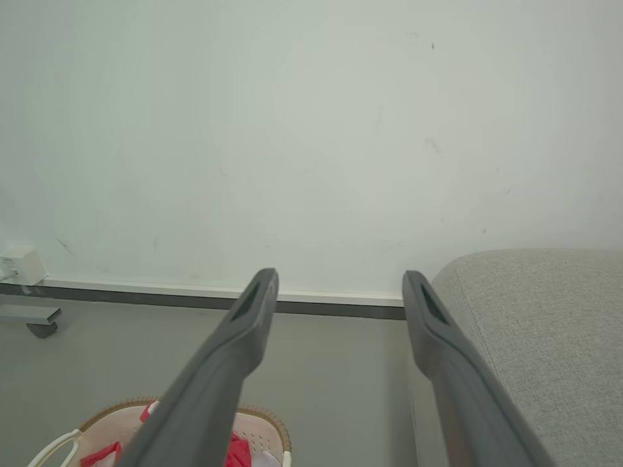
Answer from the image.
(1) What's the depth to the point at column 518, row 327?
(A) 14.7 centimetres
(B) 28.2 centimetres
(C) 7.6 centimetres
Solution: (B)
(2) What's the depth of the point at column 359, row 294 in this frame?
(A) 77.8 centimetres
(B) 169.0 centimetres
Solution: (A)
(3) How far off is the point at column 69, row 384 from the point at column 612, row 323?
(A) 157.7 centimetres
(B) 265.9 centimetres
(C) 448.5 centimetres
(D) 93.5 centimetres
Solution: (D)
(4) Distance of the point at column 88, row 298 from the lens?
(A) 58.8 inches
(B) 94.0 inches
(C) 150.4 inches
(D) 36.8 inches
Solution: (D)
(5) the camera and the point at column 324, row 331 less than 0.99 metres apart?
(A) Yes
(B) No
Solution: (A)
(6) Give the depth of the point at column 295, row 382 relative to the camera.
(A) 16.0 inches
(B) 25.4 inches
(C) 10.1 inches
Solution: (B)
